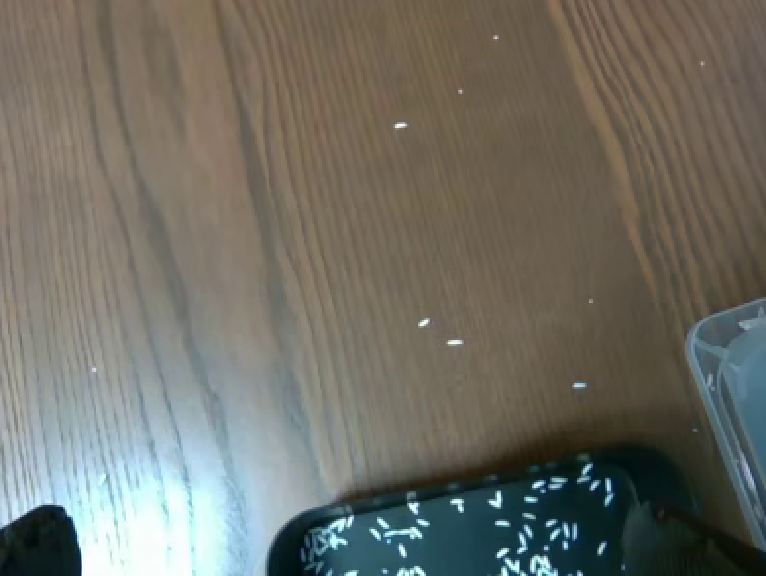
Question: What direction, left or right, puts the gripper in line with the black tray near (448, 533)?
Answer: right

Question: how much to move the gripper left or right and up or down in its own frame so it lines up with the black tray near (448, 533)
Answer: 51 millimeters right and 163 millimeters down

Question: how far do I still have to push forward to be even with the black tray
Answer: around 162 millimeters

